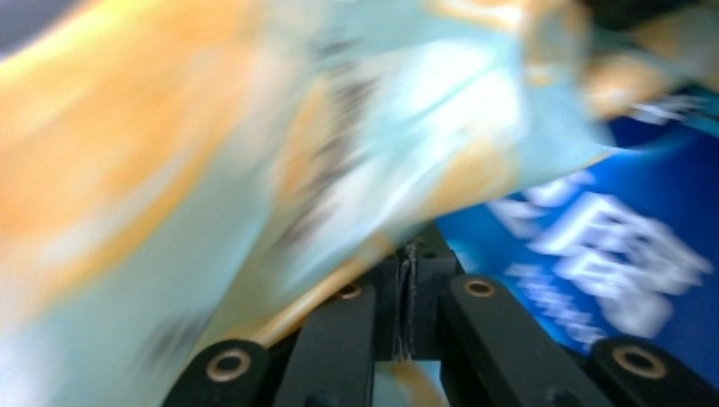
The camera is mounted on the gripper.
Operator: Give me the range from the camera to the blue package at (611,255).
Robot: The camera is 0.117 metres from the blue package at (611,255).
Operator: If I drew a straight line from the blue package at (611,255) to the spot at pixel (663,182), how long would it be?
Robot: It comes to 0.031 metres.
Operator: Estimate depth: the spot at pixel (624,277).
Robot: 0.115 metres.
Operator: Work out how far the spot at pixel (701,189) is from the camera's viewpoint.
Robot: Close to 0.107 metres.
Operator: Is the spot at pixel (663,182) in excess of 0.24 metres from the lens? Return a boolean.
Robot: False
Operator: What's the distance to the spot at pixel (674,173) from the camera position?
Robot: Depth: 0.120 metres.
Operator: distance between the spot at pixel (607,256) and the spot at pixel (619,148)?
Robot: They're about 0.035 metres apart.
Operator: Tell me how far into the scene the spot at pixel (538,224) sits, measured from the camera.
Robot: Maybe 0.108 metres.
